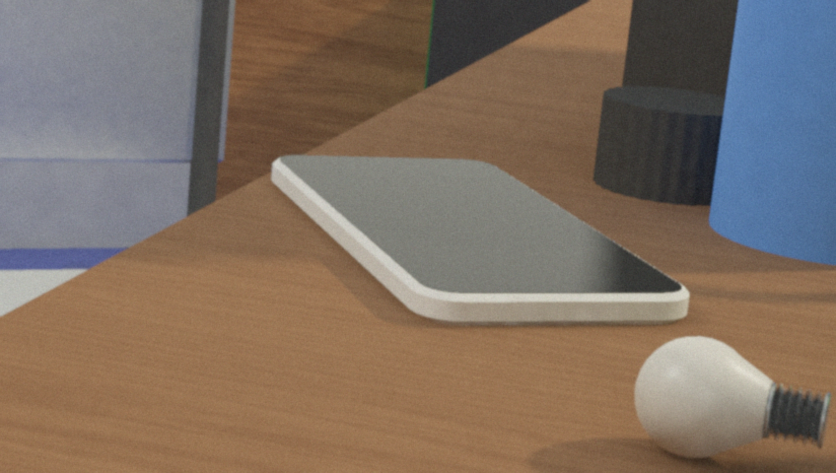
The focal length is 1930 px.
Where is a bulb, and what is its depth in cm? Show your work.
Position in the image: (720, 401)
Endpoints: (732, 350), (732, 447)
Apparent span = 447 - 350 = 97 px
Actual span ~ 2.0 cm
Distance = focal length * actual span / apparent span = 1930 * 2.0 / 97 = 39.8 cm
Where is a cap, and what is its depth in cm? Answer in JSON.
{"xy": [659, 144], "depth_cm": 62.7}
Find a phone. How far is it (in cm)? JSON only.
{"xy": [475, 243], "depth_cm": 52.0}
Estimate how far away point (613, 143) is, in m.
0.64
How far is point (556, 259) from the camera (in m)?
0.51
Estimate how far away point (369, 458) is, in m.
0.38
